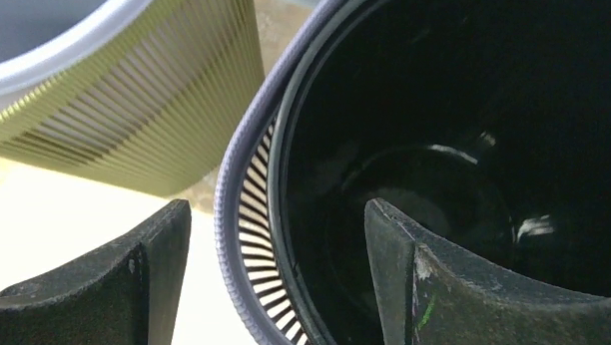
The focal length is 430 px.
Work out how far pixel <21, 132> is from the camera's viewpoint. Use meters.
0.201 m

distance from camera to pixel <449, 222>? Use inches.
14.9 in

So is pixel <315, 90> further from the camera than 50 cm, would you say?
No

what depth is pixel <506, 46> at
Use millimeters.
269 mm

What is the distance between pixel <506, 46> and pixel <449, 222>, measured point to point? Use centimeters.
16.4 cm

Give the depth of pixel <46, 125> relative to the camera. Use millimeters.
219 mm

